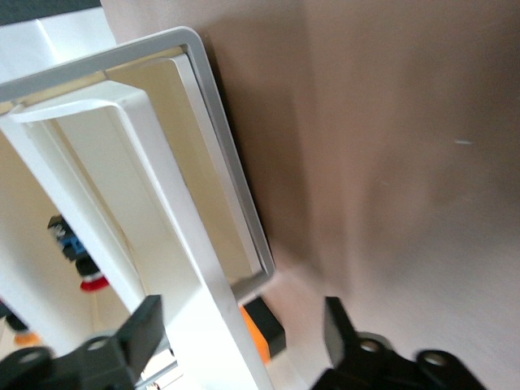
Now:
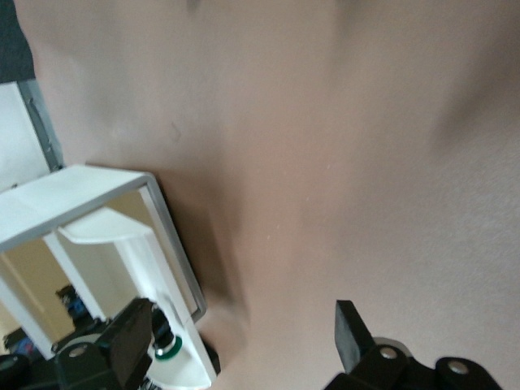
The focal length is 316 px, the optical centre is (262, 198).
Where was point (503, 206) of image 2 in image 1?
out of view
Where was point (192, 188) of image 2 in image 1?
[262, 43]
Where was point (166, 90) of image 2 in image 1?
out of view
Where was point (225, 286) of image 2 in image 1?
[308, 247]
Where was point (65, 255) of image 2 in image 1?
[37, 158]
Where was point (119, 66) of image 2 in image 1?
out of view
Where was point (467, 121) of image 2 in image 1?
out of view
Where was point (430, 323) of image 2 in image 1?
out of view
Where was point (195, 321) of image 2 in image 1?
[256, 285]
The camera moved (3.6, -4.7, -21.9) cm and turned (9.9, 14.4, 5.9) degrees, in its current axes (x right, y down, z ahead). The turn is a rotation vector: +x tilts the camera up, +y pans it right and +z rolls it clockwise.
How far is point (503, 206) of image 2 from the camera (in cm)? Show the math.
Same point in image 1: out of view, so can't triangulate
Depth by eye ≈ 18.2 cm
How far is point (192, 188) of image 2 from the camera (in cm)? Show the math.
Same point in image 1: (262, 43)
Lens distortion: small
Corrected for the turn = (262, 43) rotated by (-9.9, -14.4, -5.9) degrees = (171, 107)
Disparity in y = 107 - 188 = -81 px
Pixels from centre = 107 - 198 = -91 px
Depth = (focal length * move down - pixels from centre * move ahead) / disparity = (316 * (-4.7) - (-91) * (-21.9)) / (-81) = (-1485.2 - 1992.9) / (-81) = -3478.1 / (-81) = 42.9 cm
